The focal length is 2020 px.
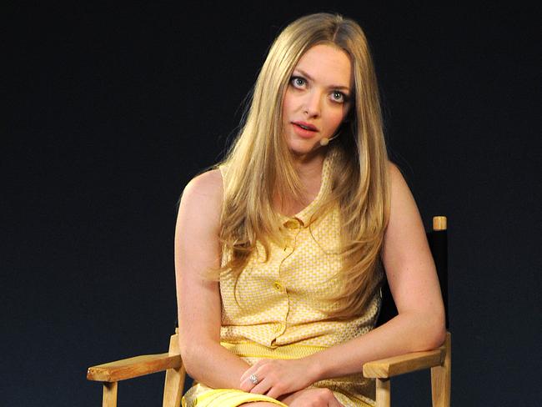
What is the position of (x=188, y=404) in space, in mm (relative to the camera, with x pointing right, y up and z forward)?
(-204, -492, 4945)

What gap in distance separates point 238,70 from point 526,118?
109 cm

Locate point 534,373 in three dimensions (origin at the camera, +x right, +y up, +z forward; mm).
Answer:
(854, -549, 6520)

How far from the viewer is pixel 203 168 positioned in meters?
7.12

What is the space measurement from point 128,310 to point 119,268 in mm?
154

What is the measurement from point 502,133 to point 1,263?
1.93 m

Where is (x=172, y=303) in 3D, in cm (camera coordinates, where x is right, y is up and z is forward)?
(-35, -36, 721)

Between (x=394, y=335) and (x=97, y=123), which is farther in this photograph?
(x=97, y=123)

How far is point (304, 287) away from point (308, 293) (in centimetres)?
2

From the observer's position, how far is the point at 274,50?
4.83 meters

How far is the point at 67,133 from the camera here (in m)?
7.20

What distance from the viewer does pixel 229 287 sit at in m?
4.96

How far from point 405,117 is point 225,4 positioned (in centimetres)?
80

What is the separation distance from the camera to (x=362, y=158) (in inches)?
194

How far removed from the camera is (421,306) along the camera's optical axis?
15.8 feet

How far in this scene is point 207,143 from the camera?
7.09 metres

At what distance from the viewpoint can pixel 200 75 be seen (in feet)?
23.1

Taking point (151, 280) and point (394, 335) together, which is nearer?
point (394, 335)

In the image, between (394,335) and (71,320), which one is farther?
(71,320)

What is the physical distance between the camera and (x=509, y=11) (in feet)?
21.3

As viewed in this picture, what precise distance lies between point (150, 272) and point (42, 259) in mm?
403
